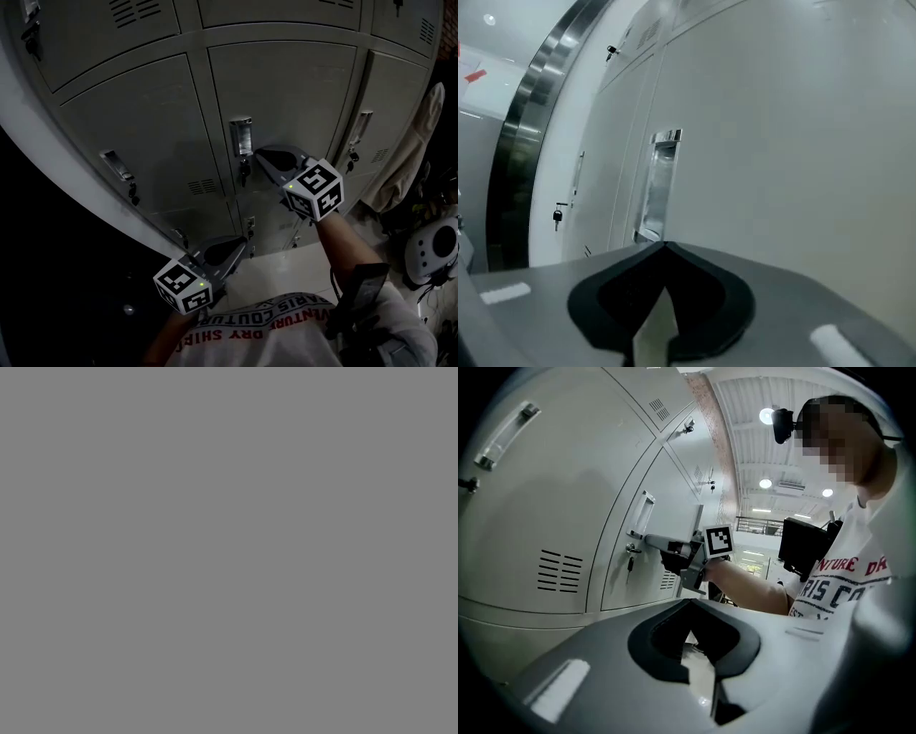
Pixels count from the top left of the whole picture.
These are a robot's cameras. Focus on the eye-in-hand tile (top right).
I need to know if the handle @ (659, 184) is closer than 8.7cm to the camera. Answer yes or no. no
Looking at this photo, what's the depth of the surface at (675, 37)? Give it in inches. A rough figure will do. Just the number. 6
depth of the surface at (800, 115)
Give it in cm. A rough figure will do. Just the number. 7
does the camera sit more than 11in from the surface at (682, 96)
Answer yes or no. no
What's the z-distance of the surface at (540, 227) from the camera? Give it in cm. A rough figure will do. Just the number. 32
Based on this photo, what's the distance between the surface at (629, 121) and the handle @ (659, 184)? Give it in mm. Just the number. 114
